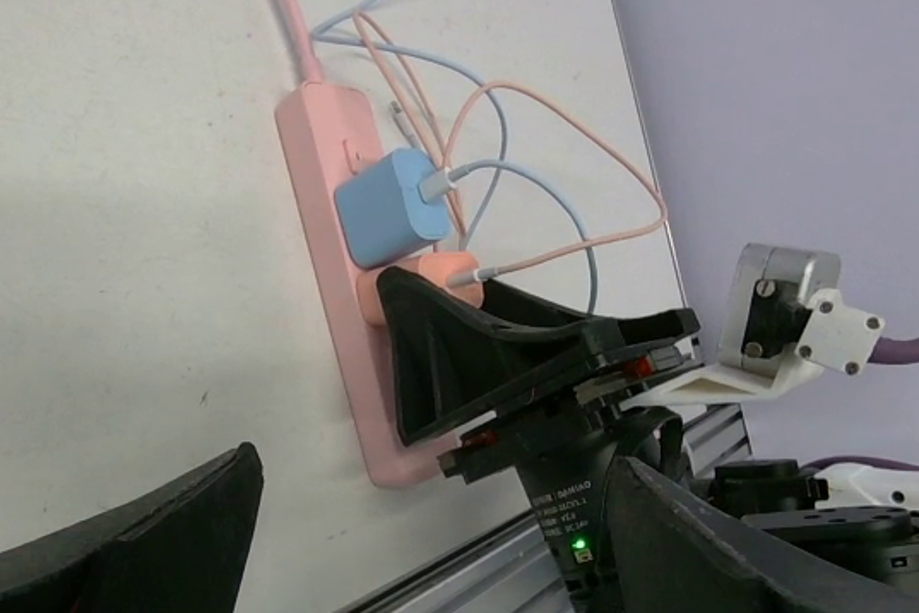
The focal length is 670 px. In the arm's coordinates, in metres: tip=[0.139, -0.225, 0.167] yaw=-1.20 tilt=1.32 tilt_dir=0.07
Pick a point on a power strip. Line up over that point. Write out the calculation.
Power strip: at (327, 119)
Spot straight below the gripper: (119, 512)
Gap right in the image ≈ 0.053 m
Gap up in the image ≈ 0.190 m
Image right, in the arm's axes = (cos(yaw), sin(yaw)) = (cos(-1.20), sin(-1.20)) = (0.362, -0.932)
Image up, in the arm's axes = (-sin(yaw), cos(yaw)) = (0.932, 0.362)
Move = gap right × image right + gap up × image up = 0.053 × (0.362, -0.932) + 0.190 × (0.932, 0.362) = (0.196, 0.019) m
Goal = tip + move = (0.139, -0.225) + (0.196, 0.019) = (0.335, -0.206) m
Length of the move = √(0.196² + 0.019²) = 0.197 m
Lined up to begin with (within 0.02 m)? 0.197 ≥ 0.02, so no
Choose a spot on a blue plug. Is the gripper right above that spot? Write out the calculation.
Blue plug: at (387, 221)
Spot straight below the gripper: (119, 512)
Gap right in the image ≈ 0.070 m
Gap up in the image ≈ 0.130 m
Image right, in the arm's axes = (cos(yaw), sin(yaw)) = (cos(-1.20), sin(-1.20)) = (0.362, -0.932)
Image up, in the arm's axes = (-sin(yaw), cos(yaw)) = (0.932, 0.362)
Move = gap right × image right + gap up × image up = 0.070 × (0.362, -0.932) + 0.130 × (0.932, 0.362) = (0.147, -0.018) m
Goal = tip + move = (0.139, -0.225) + (0.147, -0.018) = (0.286, -0.243) m
Length of the move = √(0.147² + (-0.018)²) = 0.148 m
Lined up (within 0.02 m)? 0.148 ≥ 0.02, so no
